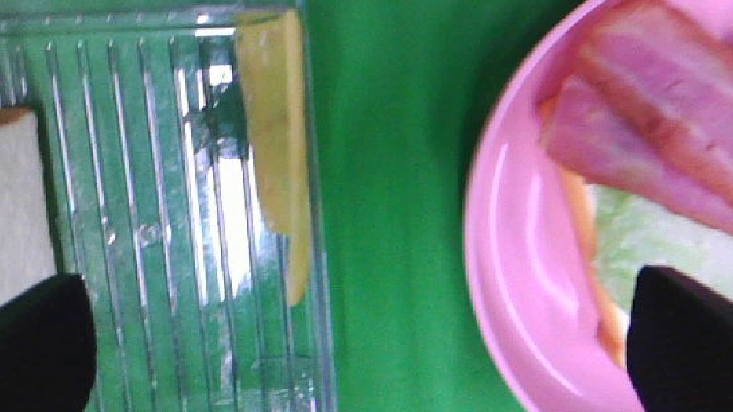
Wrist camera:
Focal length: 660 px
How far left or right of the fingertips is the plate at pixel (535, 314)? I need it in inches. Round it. 3 in right
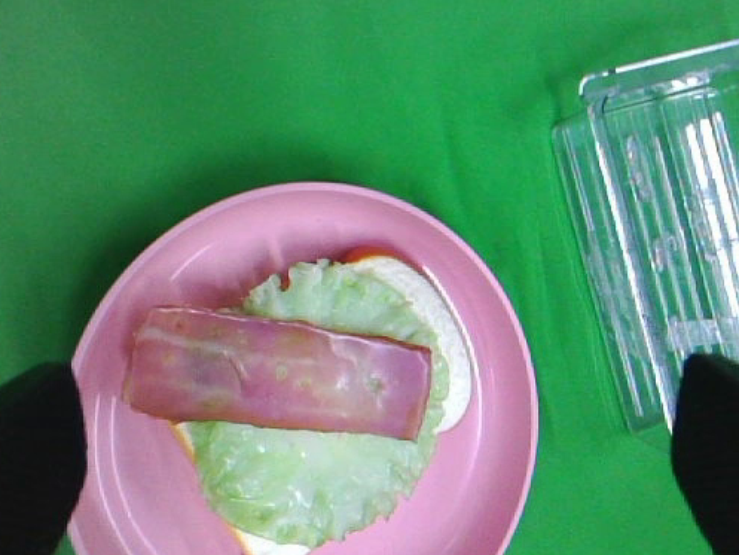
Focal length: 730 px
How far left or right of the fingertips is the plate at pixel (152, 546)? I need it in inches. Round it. 4 in left
